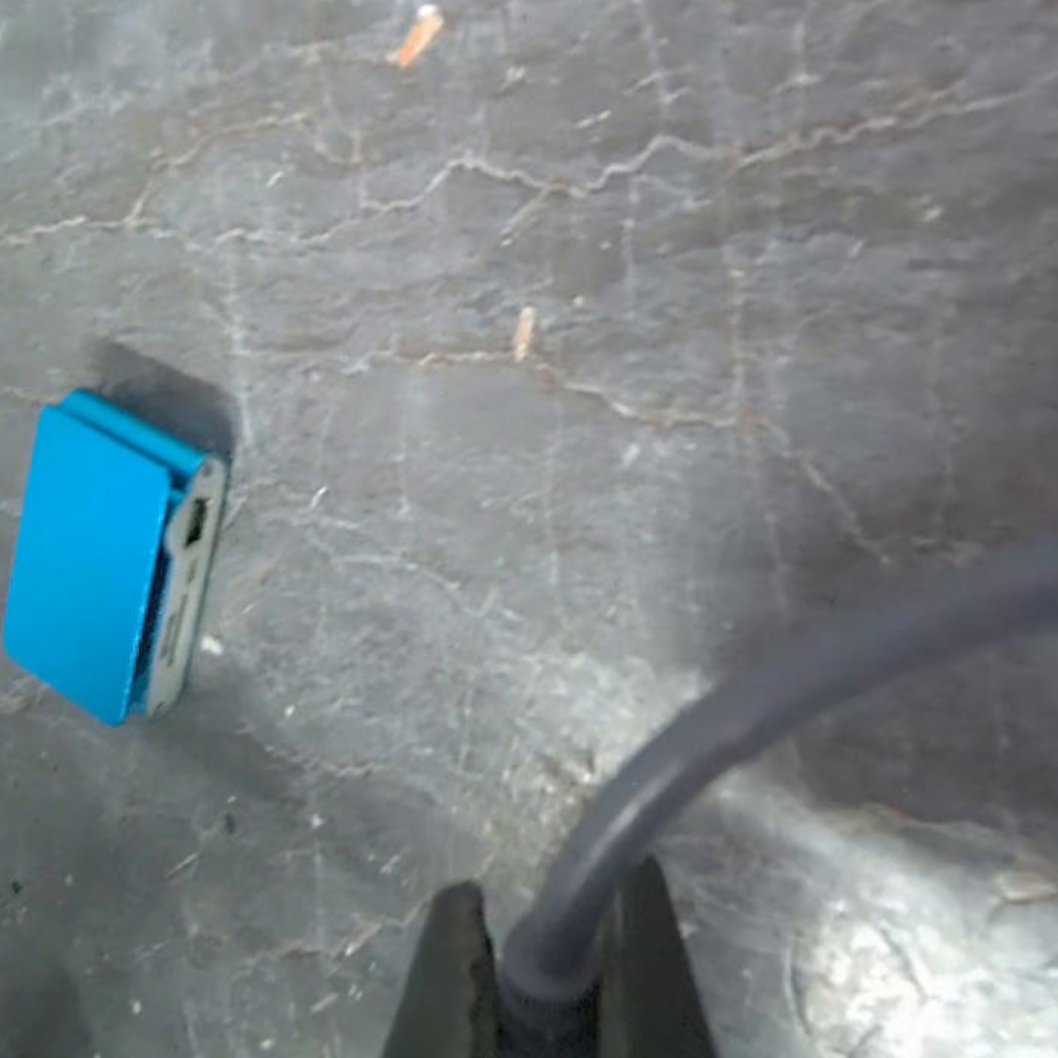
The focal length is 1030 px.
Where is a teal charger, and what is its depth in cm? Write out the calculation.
Location: (123, 490)
Endpoints: (17, 542), (207, 579)
Apparent size = sqrt((207 - 17)^2 + (579 - 542)^2) = 194 px
True size: about 3.0 cm
Depth = focal length * true size / apparent size = 1030 * 3.0 / 194 = 15.9 cm
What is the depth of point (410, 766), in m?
0.15
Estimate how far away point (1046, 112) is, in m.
0.11
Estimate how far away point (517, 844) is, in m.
0.14
